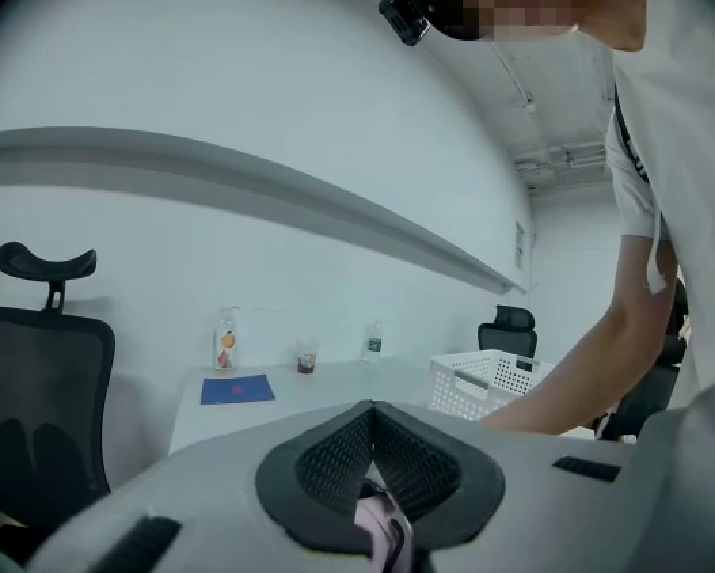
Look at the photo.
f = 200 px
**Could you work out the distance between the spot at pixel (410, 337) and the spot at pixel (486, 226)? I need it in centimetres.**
107.7 centimetres

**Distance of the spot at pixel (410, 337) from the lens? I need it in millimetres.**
1207 millimetres

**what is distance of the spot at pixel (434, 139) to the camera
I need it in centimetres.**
106.0 centimetres

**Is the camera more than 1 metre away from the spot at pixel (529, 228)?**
yes

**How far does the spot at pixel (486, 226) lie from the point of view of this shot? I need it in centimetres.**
142.4 centimetres

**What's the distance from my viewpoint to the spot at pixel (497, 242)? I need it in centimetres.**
154.9 centimetres

